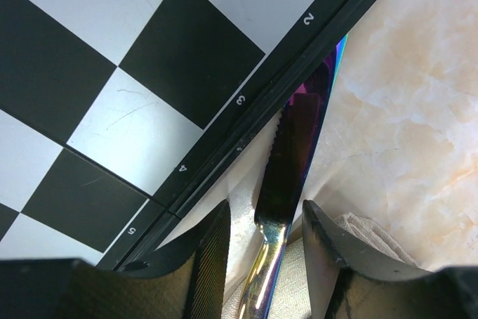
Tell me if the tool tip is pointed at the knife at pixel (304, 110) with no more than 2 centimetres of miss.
Nope.
